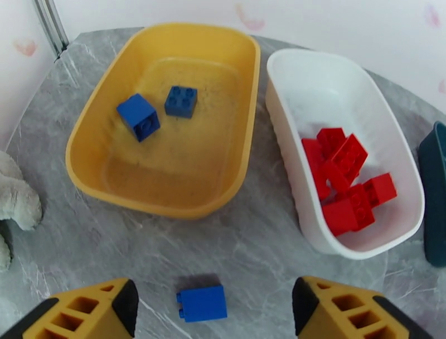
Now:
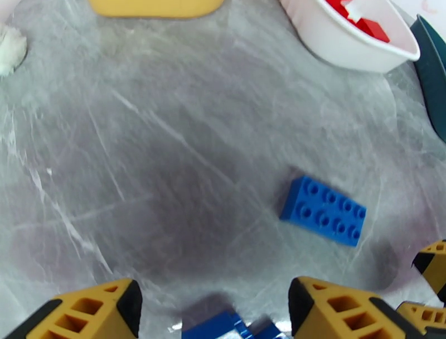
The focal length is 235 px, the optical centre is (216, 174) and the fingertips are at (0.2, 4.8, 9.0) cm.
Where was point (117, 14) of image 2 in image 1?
[124, 205]
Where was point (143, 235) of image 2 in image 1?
out of view
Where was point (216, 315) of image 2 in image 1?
out of view
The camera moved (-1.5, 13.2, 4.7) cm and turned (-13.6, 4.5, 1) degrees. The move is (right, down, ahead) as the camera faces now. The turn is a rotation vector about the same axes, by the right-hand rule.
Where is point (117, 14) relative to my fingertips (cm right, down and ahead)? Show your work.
In image 1: (124, 205)
Lens distortion: too large to triangulate
Depth by eye ≈ 16.3 cm
Right of the camera ≈ -9.3 cm
Down from the camera ≈ -15.0 cm
Offset = (right, down, depth) - fingertips = (-9.3, -15.0, 16.3) - (0.2, 4.8, 9.0) = (-9.5, -19.8, 7.3) cm
Is that point where the fingertips would close? no
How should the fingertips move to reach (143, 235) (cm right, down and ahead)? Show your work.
In image 1: out of view, so can't triangulate
Depth by eye ≈ 14.8 cm
Right of the camera ≈ -4.9 cm
Down from the camera ≈ 4.0 cm
Offset = (right, down, depth) - fingertips = (-4.9, 4.0, 14.8) - (0.2, 4.8, 9.0) = (-5.1, -0.8, 5.8) cm
Is that point where the fingertips would close? no
